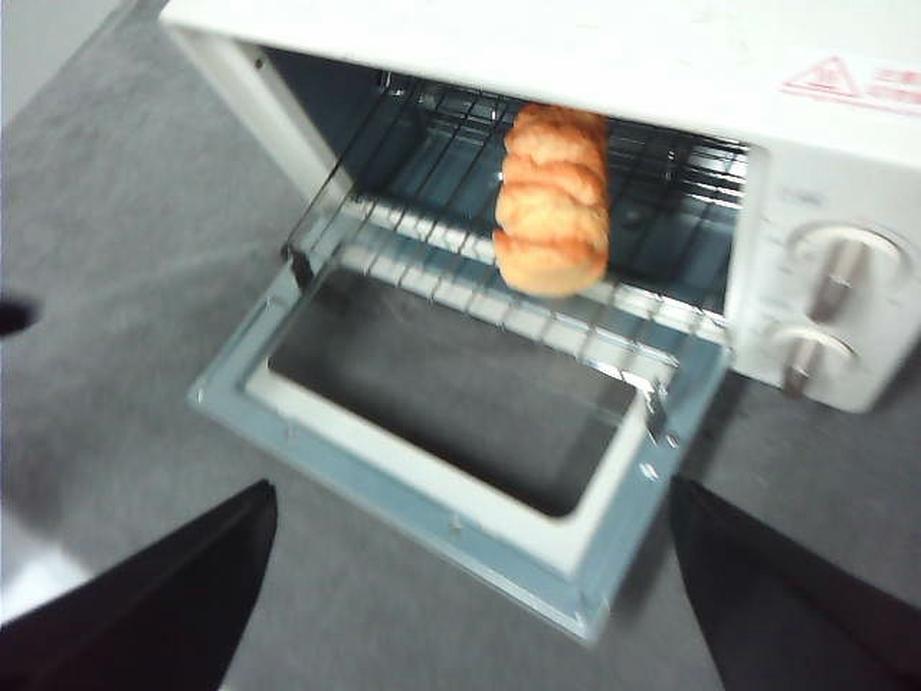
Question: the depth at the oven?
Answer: 0.400 metres

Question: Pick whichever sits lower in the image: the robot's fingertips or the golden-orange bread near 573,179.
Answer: the robot's fingertips

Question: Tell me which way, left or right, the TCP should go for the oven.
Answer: right

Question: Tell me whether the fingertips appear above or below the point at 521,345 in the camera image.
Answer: below

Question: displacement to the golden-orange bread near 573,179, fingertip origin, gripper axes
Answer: right by 0.048 metres, up by 0.033 metres and forward by 0.211 metres

